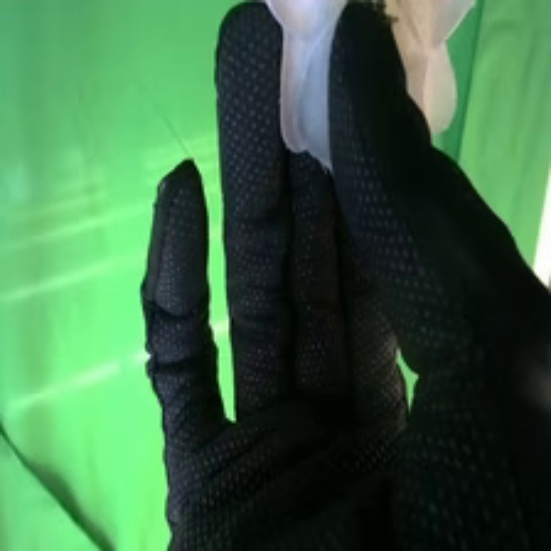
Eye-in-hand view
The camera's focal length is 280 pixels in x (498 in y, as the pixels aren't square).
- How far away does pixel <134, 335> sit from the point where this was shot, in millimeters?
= 699
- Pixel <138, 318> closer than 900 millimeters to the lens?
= yes
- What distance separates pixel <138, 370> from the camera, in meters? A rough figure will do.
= 0.71
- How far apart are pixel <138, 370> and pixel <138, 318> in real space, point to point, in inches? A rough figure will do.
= 3
